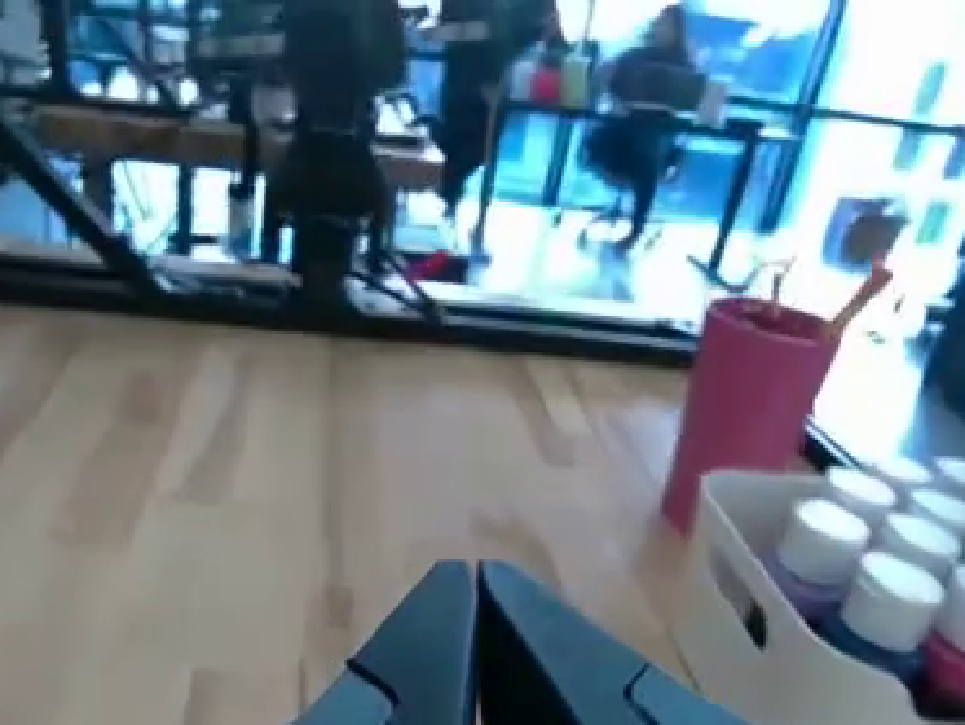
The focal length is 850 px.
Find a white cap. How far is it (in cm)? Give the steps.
Pixel: (896, 596)
Edge pixels: (871, 639), (909, 563)
Size in the image = √((909 - 871)² + (639 - 563)²) = 85 px
Physical size ≈ 3.0 cm
Depth = focal length × physical size / size in the image = 850 × 3.0 / 85 = 30.0 cm
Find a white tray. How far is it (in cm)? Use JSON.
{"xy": [834, 708], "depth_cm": 28.9}
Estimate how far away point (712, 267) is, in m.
4.447
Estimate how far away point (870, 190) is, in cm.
434.7
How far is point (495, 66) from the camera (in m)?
0.507
